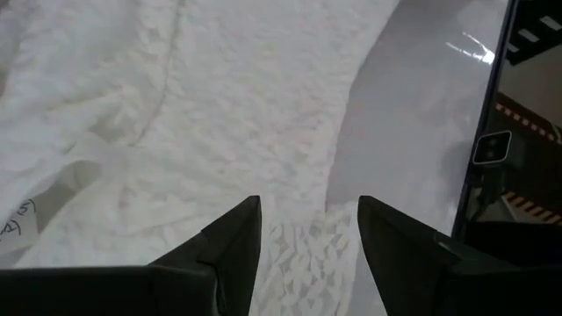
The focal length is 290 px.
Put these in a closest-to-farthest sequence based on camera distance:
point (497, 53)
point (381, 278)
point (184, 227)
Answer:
1. point (381, 278)
2. point (184, 227)
3. point (497, 53)

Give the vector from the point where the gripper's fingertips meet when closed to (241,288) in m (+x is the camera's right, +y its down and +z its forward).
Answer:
(-0.022, 0.016, -0.032)

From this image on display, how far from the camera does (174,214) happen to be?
27.9 centimetres

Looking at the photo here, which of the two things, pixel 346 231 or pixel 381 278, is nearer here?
pixel 381 278

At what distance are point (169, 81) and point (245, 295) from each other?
0.899ft

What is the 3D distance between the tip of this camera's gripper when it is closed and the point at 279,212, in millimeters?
201

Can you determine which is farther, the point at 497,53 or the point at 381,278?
the point at 497,53

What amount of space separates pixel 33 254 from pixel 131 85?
175 mm

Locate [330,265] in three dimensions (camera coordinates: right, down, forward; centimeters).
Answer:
(5.2, 11.4, 31.1)

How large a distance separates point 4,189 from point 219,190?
16.2cm

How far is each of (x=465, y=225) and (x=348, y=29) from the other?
11.57 inches

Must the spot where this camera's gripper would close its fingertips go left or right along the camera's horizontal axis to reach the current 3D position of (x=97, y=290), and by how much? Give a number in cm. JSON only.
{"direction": "left", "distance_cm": 3.4}

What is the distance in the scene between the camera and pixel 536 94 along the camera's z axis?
1.87m

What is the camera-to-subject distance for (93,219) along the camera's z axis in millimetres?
260

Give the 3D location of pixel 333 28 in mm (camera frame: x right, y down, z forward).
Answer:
(65, -173, 370)

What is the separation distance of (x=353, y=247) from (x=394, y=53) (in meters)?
0.27

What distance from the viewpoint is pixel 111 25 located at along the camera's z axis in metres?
0.29

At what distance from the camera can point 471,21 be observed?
438 mm

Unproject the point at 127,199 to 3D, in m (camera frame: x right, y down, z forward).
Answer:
(-0.149, 0.037, 0.271)

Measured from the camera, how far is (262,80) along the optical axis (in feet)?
1.08

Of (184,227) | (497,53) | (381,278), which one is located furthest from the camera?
(497,53)

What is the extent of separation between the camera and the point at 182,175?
28.8 cm

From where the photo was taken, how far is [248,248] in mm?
84

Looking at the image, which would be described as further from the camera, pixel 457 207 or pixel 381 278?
pixel 457 207

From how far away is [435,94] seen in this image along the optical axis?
39.1 cm

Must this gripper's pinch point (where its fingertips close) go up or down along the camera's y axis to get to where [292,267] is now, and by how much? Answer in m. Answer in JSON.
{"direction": "down", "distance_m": 0.093}

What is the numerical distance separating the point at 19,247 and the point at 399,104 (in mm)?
428
